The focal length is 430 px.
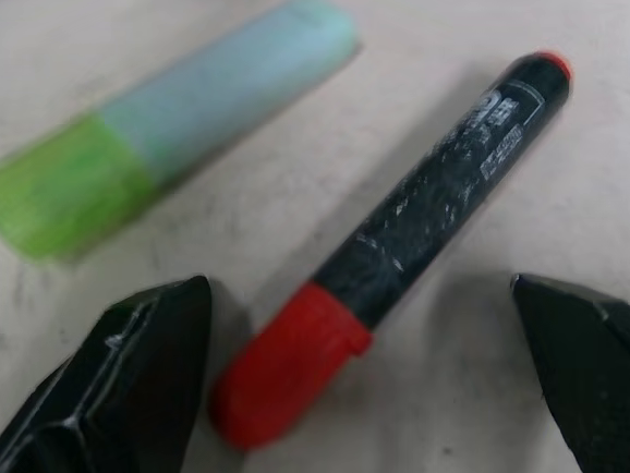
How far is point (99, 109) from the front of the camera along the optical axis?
0.10m

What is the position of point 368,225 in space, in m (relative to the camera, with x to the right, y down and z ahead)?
(0.012, -0.002, 0.093)

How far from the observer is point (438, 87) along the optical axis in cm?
13.0

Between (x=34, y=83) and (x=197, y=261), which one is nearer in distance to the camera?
(x=197, y=261)

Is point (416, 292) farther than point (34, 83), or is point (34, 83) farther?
point (34, 83)

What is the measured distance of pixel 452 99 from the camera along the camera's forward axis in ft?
0.42

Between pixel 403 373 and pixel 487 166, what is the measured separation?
51mm

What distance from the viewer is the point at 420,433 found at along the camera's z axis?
8.6 centimetres

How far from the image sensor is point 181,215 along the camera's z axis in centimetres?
10.8

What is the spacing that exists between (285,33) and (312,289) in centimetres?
7.6

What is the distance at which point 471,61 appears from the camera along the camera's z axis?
13.6 cm

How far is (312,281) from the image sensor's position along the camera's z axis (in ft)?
0.29

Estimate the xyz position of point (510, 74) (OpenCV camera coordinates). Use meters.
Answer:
(0.051, -0.042, 0.113)

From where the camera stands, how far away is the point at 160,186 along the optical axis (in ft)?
0.35

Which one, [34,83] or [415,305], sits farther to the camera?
[34,83]

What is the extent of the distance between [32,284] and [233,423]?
60 millimetres

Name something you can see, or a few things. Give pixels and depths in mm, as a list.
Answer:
- red marker [401,240]: 89 mm

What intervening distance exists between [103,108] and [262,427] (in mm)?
82
